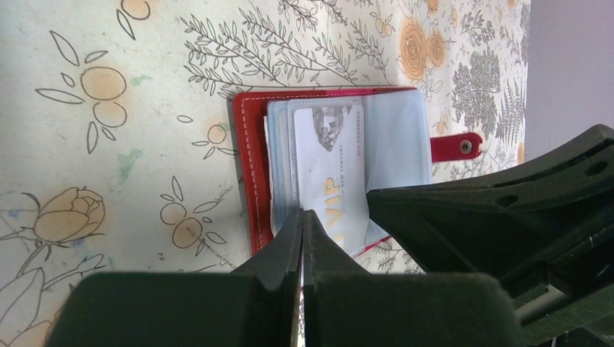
Out of the credit card at [329, 173] and pixel [50, 212], which is closer in?
A: pixel [50, 212] B: the credit card at [329, 173]
A
Out of pixel [95, 37] and the card holder at [253, 159], which is closer in?
A: the card holder at [253, 159] B: pixel [95, 37]
B
Out of pixel [288, 45] and pixel [58, 237], which is closer in?
A: pixel [58, 237] B: pixel [288, 45]
A
